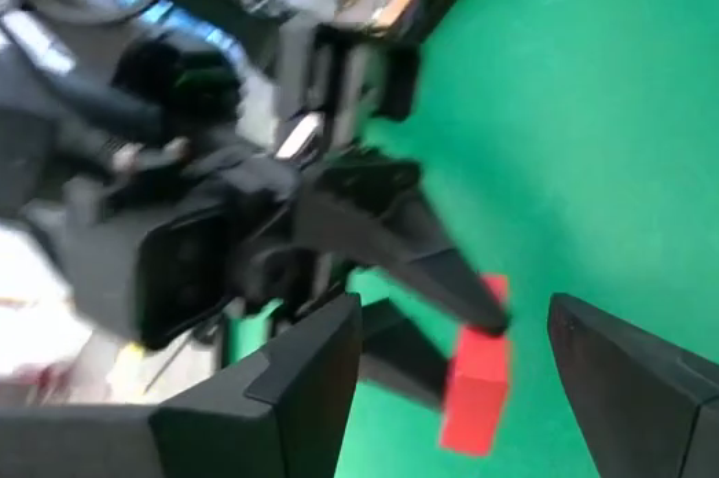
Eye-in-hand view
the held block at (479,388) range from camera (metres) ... 0.135
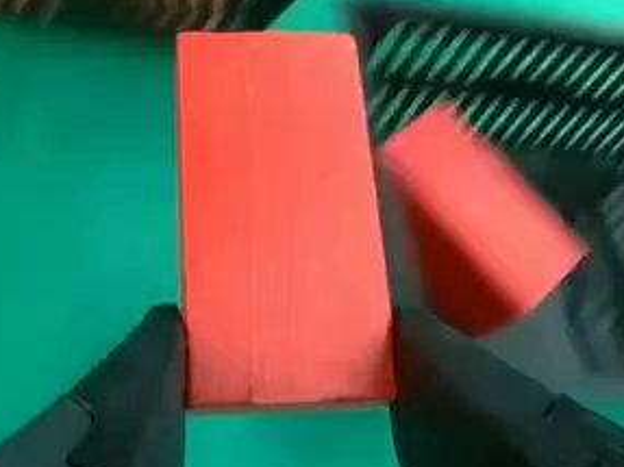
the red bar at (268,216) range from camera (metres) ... 0.102
